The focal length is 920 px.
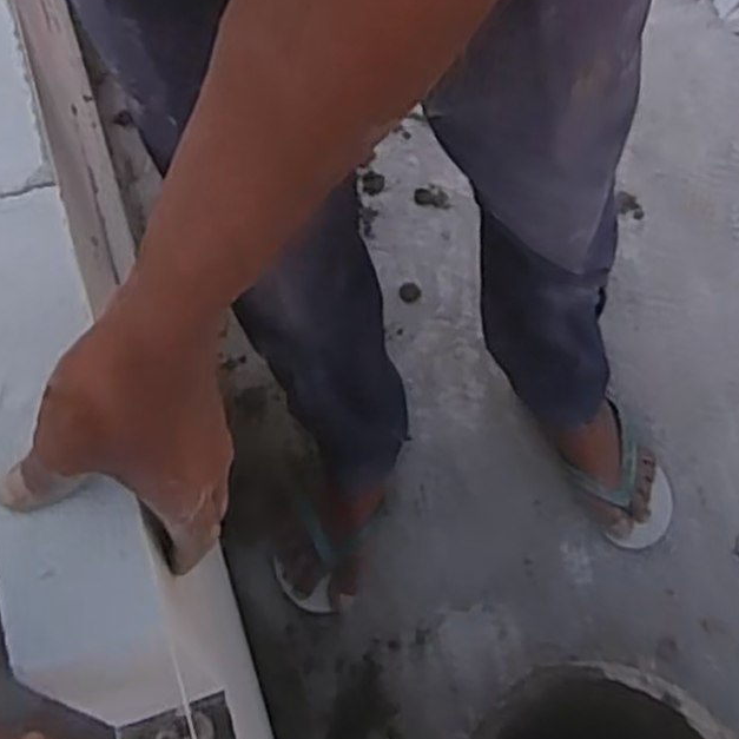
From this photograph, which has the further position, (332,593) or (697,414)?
(697,414)

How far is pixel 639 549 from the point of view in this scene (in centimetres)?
104.7

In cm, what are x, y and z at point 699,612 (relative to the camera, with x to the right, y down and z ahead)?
(37.6, 27.6, 102.5)

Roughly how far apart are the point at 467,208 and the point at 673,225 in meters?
0.29

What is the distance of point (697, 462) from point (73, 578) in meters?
0.86

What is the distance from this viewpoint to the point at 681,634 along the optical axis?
3.306 feet

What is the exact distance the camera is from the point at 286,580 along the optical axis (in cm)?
103.2

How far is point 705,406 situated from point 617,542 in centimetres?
23.5

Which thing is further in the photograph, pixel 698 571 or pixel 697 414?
pixel 697 414

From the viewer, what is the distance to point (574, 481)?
42.63 inches

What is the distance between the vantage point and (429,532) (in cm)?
108.4

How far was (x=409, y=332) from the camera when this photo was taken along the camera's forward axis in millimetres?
1213

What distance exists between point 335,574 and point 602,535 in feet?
1.04

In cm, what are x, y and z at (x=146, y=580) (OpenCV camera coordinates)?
(-10.7, 10.2, 44.6)

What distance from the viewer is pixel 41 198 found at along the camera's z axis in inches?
21.16

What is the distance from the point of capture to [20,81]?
0.57 m

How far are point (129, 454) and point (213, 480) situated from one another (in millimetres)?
53

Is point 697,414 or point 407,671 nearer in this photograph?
point 407,671

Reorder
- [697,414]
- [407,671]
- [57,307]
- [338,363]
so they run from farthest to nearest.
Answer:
[697,414], [407,671], [338,363], [57,307]

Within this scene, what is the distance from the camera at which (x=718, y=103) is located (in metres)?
1.36

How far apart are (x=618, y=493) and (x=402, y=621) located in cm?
28.6

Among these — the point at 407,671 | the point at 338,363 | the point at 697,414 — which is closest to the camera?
the point at 338,363

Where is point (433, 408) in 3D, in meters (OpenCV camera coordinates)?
(0.081, 0.049, 1.158)
